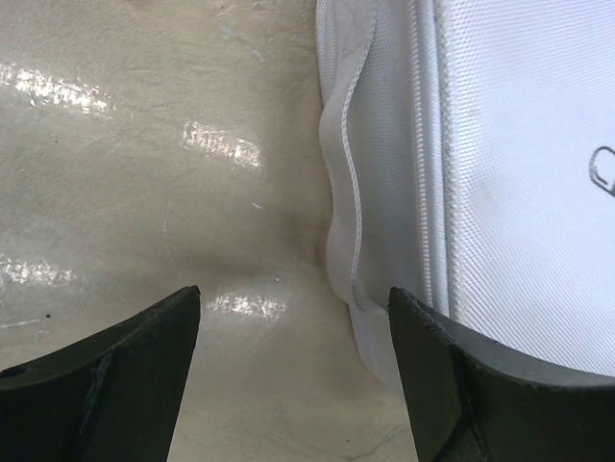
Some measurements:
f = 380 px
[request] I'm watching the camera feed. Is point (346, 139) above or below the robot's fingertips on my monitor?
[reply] Above
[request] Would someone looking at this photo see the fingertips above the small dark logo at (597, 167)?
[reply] No
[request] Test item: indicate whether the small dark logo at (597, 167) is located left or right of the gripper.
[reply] Right
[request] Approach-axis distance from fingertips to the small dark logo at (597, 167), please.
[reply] 4.2 cm
